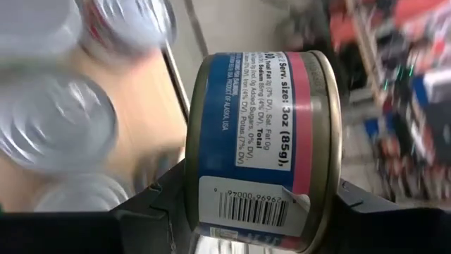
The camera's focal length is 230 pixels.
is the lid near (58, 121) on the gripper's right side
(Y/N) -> N
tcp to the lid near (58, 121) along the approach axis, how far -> about 3.0 in
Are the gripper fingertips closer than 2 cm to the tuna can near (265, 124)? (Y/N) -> N
